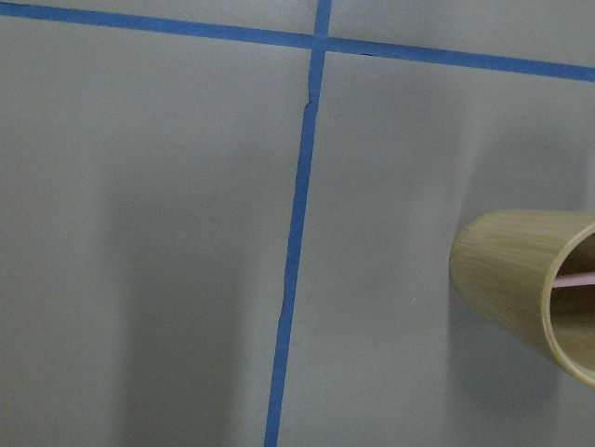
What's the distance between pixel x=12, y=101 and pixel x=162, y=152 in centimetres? 11.8 centimetres
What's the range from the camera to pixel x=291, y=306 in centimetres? 32.6 centimetres
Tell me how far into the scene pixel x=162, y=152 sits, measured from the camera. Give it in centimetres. 32.1 centimetres
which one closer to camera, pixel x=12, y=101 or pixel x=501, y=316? Pixel x=501, y=316
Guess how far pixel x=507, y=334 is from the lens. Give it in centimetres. 32.5 centimetres
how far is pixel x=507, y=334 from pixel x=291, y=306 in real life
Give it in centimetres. 16.4 centimetres
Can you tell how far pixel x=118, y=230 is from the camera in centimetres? 32.4 centimetres
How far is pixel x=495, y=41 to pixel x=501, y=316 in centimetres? 19.8 centimetres
